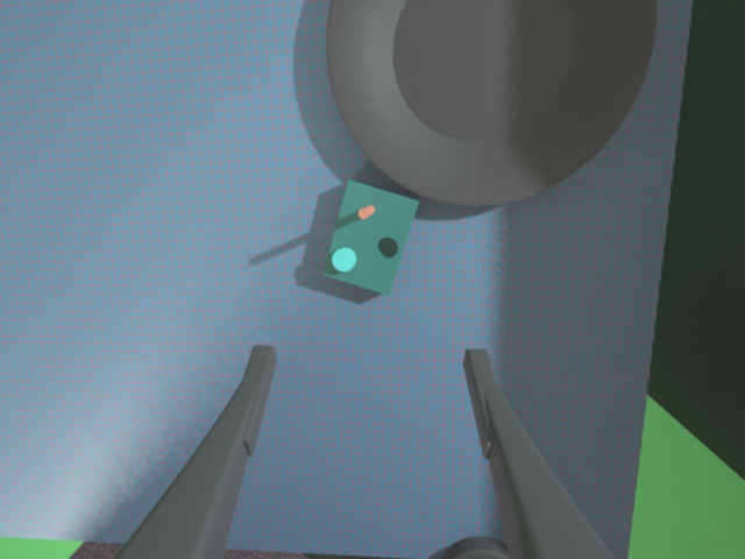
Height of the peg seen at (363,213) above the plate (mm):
54
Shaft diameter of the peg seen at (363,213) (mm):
8
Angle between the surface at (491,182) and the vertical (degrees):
70
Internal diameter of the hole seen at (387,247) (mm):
19
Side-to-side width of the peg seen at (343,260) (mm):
21
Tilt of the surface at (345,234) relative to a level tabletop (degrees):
0
